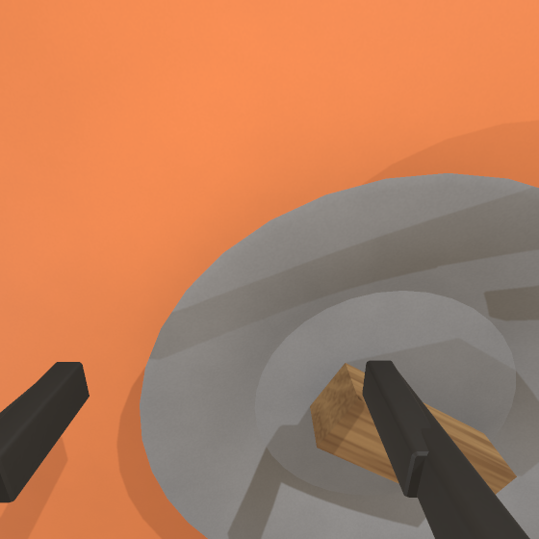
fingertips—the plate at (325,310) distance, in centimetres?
3.9 cm
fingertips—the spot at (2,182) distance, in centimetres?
8.7 cm
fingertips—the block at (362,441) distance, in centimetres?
5.1 cm
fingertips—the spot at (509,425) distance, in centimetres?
11.4 cm
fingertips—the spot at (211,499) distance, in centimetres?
6.9 cm
